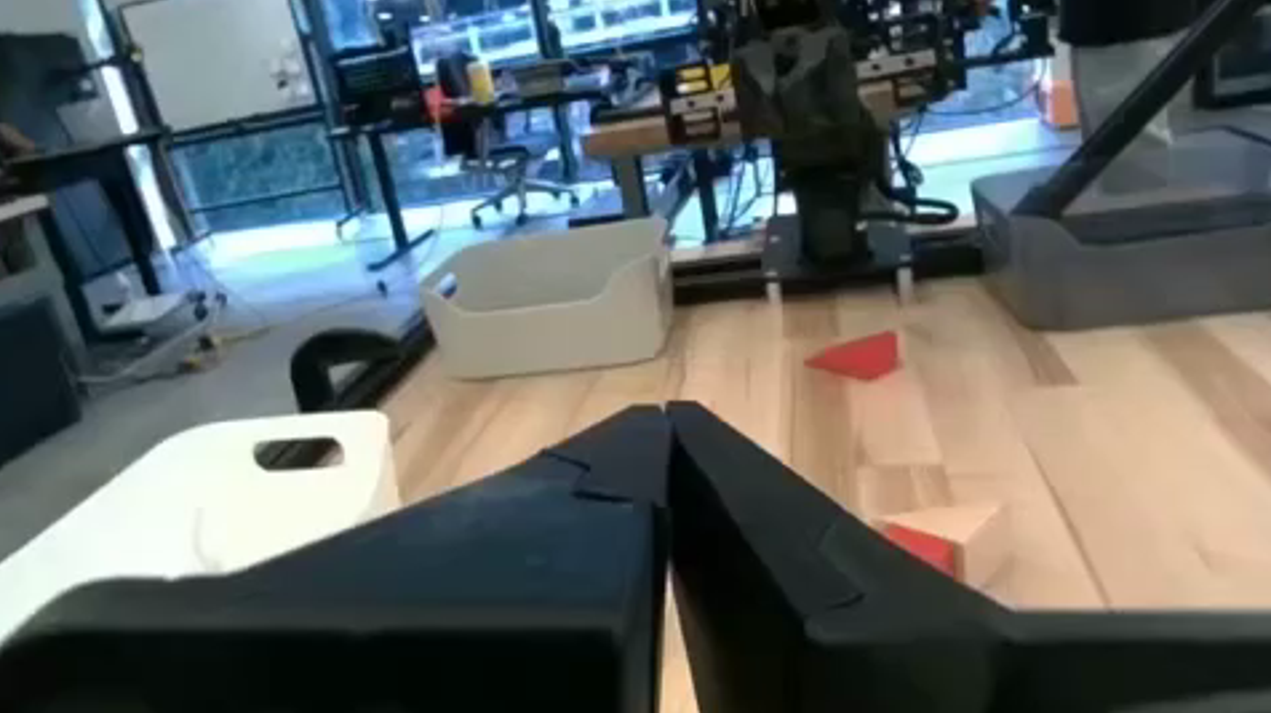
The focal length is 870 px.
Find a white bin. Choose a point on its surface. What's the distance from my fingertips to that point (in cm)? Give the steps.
Where the fingertips would meet: at (657, 444), depth ≈ 11.0 cm
White bin: at (583, 305), depth ≈ 65.9 cm
Ahead = object depth - fingertip depth = 65.9 - 11.0 = 54.9 cm
Right of the fingertips ≈ -0.6 cm
Down from the fingertips ≈ -0.9 cm
Straight-line distance = sqrt(ahead^2 + right^2 + down^2) = sqrt(54.9^2 + (-0.6)^2 + (-0.9)^2) = 54.9 cm
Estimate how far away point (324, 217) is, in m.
4.714
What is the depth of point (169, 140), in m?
4.630
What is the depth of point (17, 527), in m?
2.537
